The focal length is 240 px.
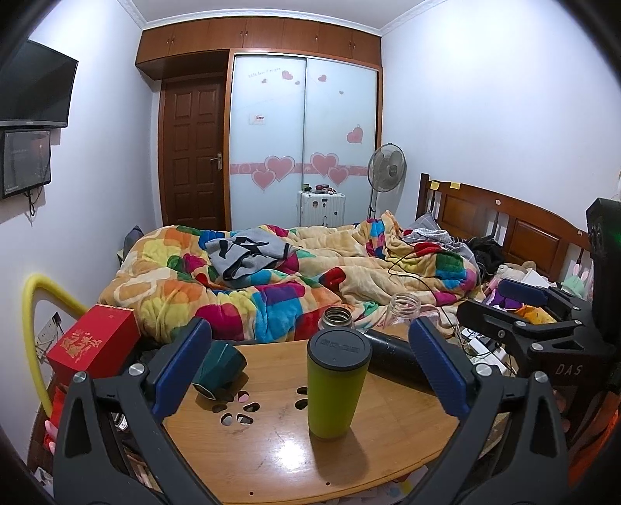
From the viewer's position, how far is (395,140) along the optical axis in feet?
6.741

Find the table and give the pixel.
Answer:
(271, 458)

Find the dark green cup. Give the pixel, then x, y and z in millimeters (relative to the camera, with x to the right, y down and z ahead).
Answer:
(219, 367), at (-144, 183, 323)

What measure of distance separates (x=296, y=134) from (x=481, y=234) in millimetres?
1819

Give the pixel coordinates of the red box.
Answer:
[92,342]

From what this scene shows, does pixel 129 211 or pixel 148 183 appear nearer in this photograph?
pixel 129 211

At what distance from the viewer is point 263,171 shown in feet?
7.151

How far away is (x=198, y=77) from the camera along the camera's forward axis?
81.09 inches

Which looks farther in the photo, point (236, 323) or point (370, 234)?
point (370, 234)

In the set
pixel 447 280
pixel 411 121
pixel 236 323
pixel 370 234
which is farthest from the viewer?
pixel 411 121

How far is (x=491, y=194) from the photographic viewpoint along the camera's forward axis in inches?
43.02

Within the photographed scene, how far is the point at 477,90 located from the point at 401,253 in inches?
50.44

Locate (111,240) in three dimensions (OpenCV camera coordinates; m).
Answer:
(-1.647, -0.088, 1.459)

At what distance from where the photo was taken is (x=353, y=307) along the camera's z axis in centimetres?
76.0

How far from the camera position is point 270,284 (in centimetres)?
82.1

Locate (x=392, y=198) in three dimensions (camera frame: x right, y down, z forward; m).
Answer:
(0.812, -0.525, 2.250)

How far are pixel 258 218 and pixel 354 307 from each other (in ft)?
5.860

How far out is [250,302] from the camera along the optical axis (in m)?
0.661

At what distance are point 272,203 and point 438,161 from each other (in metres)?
1.579

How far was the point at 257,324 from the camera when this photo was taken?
63.1cm
